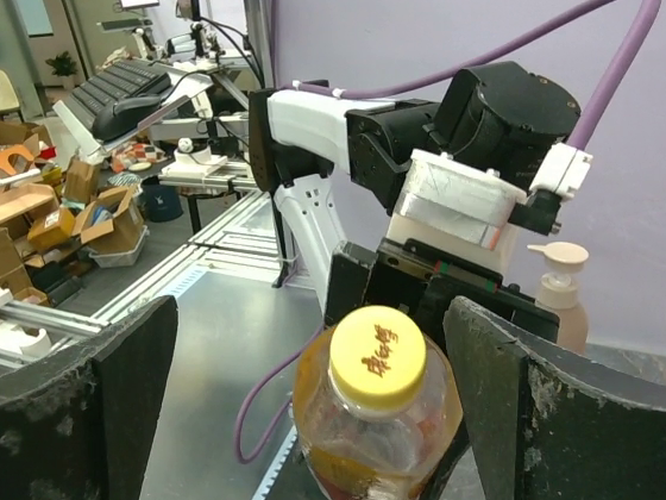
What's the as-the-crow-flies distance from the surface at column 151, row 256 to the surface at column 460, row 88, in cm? 269.5 centimetres
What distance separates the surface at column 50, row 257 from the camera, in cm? 239.1 centimetres
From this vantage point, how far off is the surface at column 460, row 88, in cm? 26.5 centimetres
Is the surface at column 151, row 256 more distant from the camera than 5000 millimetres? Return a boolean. false
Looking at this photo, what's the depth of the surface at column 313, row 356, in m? 0.187 metres
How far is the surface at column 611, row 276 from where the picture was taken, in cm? 72.0 centimetres
